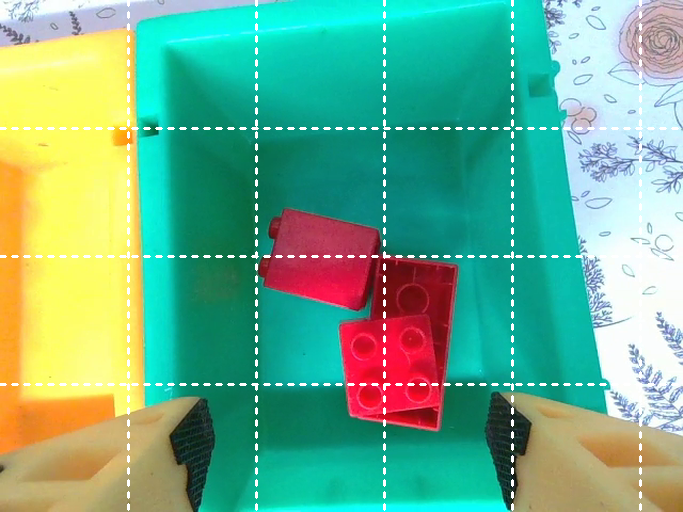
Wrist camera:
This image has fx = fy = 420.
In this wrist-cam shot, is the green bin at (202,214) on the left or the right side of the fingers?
left
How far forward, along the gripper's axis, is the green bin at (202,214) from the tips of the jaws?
6.6 cm
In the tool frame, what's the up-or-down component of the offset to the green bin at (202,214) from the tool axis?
up 2.4 cm
